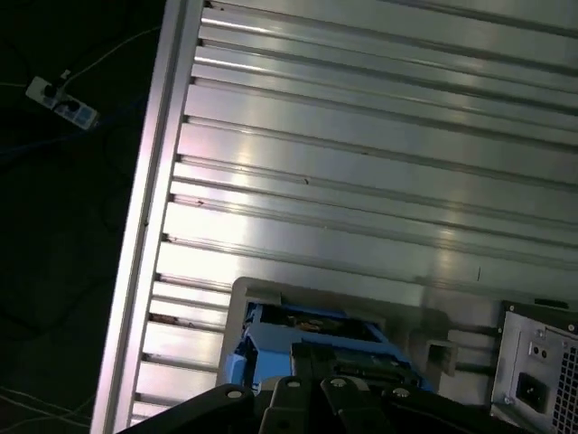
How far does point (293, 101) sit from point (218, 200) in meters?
0.124

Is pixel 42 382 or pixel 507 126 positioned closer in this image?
pixel 507 126

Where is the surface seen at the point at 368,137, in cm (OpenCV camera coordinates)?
(8.1, -8.4, 35.9)

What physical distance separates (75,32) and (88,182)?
0.494 meters

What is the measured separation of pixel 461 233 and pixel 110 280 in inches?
43.05

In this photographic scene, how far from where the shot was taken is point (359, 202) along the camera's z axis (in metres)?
0.358

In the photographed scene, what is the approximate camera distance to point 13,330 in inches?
44.69

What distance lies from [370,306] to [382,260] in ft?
0.154

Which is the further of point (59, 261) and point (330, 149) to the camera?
point (59, 261)

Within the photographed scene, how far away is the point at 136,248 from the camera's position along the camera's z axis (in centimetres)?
35.1

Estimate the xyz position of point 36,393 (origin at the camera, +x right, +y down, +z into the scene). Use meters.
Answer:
(-0.806, 0.551, 1.136)

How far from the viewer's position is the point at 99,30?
1.156m

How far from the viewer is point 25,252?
1.137 m

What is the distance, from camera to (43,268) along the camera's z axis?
113.8 centimetres

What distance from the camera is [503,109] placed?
0.362 meters

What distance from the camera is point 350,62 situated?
0.359 meters

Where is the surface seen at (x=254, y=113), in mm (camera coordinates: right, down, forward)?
(-33, -108, 357)

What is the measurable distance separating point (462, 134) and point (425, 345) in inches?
8.31

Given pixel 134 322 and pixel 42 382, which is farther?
pixel 42 382

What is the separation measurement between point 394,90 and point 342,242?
16.2 centimetres

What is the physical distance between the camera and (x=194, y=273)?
353 millimetres
